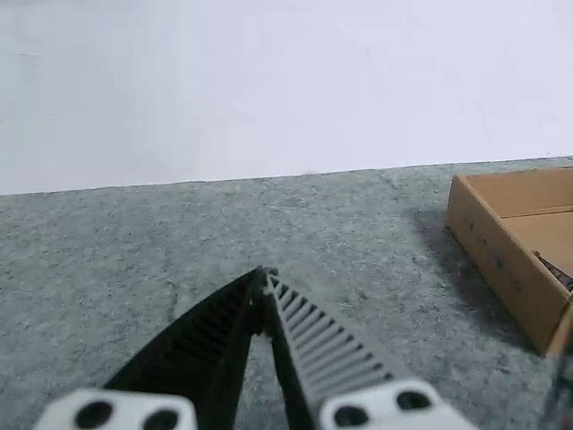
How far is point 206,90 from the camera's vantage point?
458mm

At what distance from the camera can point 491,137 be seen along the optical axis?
1.654 ft

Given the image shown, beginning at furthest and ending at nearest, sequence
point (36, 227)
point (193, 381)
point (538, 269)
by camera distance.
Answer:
point (36, 227) → point (538, 269) → point (193, 381)

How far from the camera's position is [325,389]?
8.1 centimetres

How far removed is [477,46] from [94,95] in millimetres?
431

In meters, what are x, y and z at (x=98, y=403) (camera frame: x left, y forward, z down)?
(0.033, 0.072, 0.033)

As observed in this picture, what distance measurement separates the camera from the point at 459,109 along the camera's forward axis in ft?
1.596

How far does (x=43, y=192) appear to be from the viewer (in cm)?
49.2

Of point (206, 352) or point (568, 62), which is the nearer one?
point (206, 352)

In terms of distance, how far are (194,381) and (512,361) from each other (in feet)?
0.741

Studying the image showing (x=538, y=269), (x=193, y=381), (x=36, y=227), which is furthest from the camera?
(x=36, y=227)

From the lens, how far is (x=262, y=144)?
19.43 inches

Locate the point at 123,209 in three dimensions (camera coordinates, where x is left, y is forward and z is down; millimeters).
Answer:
(168, 418, -7)

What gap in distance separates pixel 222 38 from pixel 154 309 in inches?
11.52

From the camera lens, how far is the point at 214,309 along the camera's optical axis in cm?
11.0

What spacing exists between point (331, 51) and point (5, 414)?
1.386ft

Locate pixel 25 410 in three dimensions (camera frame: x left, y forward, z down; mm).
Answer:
(150, 231, 112)

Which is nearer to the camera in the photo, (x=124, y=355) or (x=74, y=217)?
(x=124, y=355)

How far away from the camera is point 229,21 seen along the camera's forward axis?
16.69 inches

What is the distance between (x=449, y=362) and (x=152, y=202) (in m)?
0.319

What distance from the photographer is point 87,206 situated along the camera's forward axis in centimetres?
42.9

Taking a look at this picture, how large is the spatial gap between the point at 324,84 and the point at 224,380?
1.389ft

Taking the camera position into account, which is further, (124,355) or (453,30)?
(453,30)
